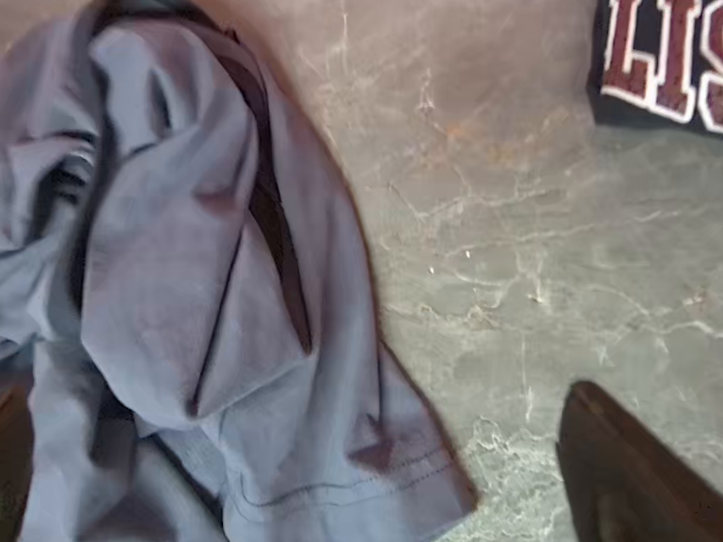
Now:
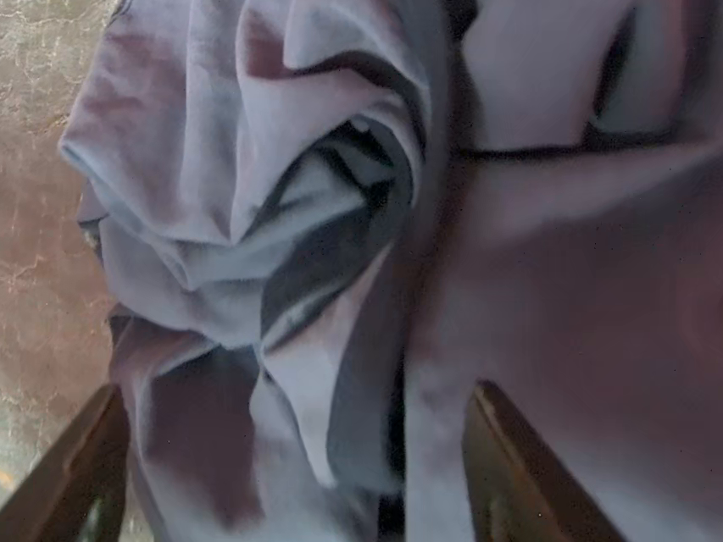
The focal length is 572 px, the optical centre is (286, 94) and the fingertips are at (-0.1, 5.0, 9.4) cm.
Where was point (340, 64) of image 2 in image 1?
[58, 134]
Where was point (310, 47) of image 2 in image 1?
[43, 125]
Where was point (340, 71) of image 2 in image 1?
[58, 136]
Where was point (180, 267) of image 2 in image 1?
out of view
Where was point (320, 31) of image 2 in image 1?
[46, 126]
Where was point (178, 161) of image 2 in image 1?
out of view
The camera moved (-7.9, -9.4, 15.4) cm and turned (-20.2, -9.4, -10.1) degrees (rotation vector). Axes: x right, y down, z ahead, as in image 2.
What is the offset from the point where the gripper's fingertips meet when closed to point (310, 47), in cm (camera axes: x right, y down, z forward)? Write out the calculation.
In image 1: (43, 125)
Lens distortion: small
Corrected for the turn = (43, 125) rotated by (20.2, 9.4, 10.1) degrees = (154, -113)
Parallax in y = -113 - 47 = -160 px
Pixels from centre = -113 - 94 = -207 px
Depth = (focal length * move down - pixels from centre * move ahead) / parallax = (572 * (-9.4) - (-207) * 15.4) / (-160) = (-5376.8 - (-3187.8)) / (-160) = -2189 / (-160) = 13.7 cm
Right of the camera = (x - centre x) * depth / focal length = (310 - 286) * 13.7 / 572 = 0.6 cm
Down from the camera = (y - centre y) * depth / focal length = (47 - 94) * 13.7 / 572 = -1.1 cm
Offset = (right, down, depth) - fingertips = (0.6, -1.1, 13.7) - (-0.1, 5.0, 9.4) = (0.7, -6.1, 4.3) cm
Would closing now pinch that exact spot? no
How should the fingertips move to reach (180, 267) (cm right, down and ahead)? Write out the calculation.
In image 1: out of view, so can't triangulate
Depth ~ 18.1 cm
Right of the camera ~ -3.4 cm
Down from the camera ~ 5.1 cm
Offset = (right, down, depth) - fingertips = (-3.4, 5.1, 18.1) - (-0.1, 5.0, 9.4) = (-3.3, 0.1, 8.7) cm
Would closing now pinch that exact spot? no
